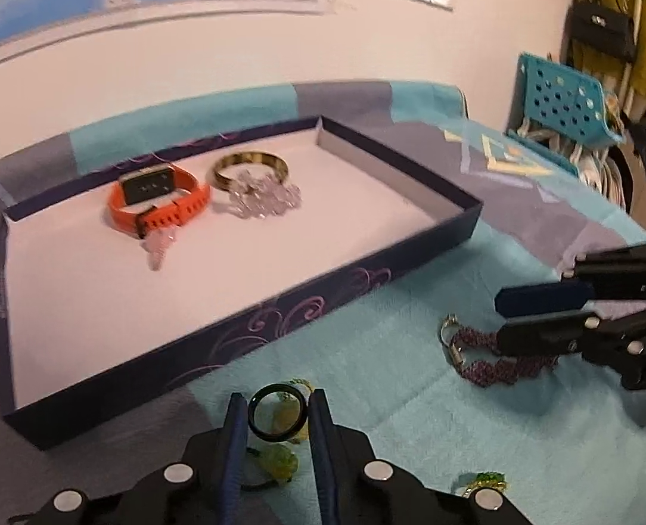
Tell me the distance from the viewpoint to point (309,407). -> Point (309,407) is at a depth of 0.111 m.
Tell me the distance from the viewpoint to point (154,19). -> Point (154,19) is at a depth of 0.273 m.
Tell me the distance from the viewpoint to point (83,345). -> Point (83,345) is at a depth of 0.151 m.
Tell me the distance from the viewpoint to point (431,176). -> Point (431,176) is at a depth of 0.273 m.
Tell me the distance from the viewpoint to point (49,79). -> Point (49,79) is at a depth of 0.236 m.
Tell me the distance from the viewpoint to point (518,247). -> Point (518,247) is at a depth of 0.265 m.
